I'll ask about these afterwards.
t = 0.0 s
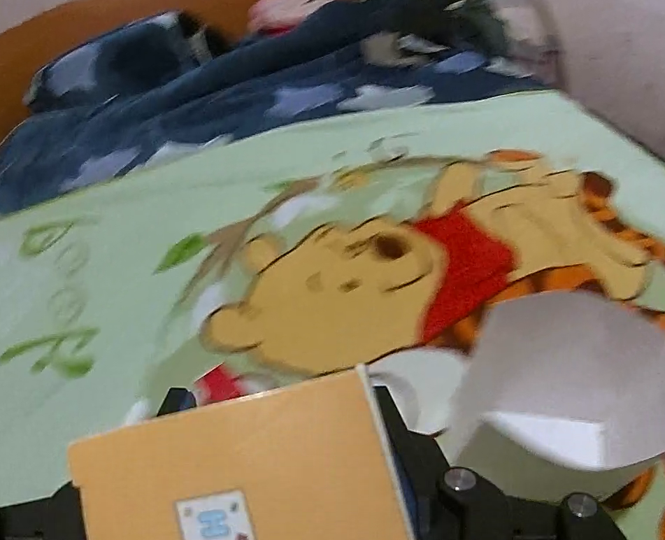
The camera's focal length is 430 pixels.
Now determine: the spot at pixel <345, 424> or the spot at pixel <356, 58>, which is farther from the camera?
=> the spot at pixel <356, 58>
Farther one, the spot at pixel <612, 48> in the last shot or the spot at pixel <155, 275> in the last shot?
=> the spot at pixel <612, 48> in the last shot
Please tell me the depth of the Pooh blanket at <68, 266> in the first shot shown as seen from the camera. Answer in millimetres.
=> 690 millimeters
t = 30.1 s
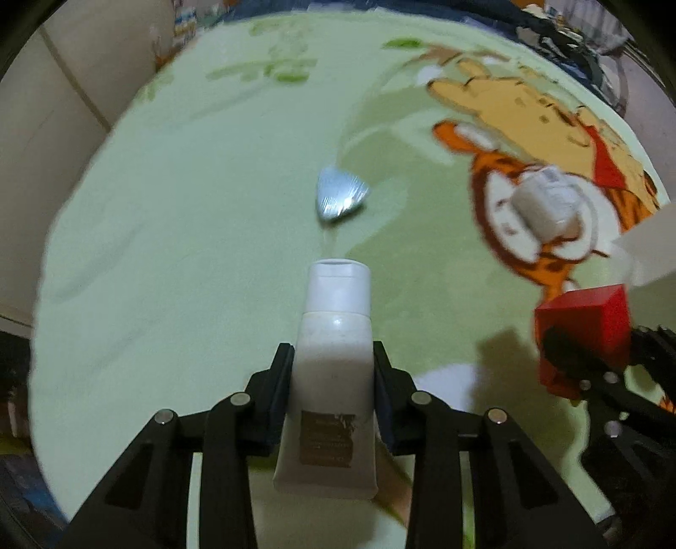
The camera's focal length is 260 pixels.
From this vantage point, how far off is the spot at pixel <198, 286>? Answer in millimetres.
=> 195 millimeters
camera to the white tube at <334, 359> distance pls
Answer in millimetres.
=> 93 millimeters
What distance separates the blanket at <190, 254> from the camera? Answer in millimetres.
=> 204 millimeters
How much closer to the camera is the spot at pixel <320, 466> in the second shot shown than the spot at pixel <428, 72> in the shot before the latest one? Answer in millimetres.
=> 1139 millimeters
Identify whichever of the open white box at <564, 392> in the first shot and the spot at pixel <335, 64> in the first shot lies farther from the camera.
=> the spot at pixel <335, 64> in the first shot
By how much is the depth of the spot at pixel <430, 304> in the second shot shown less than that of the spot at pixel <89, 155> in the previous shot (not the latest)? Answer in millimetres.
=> 842 millimeters
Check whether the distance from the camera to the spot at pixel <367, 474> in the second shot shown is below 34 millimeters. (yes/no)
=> no
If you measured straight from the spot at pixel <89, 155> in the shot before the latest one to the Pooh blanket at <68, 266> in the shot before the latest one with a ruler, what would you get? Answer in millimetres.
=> 497 millimeters
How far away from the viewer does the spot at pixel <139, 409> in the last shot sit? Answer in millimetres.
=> 165 millimeters
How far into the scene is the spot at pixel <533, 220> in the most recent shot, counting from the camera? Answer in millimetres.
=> 194 millimeters
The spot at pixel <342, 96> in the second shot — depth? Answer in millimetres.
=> 264 millimeters
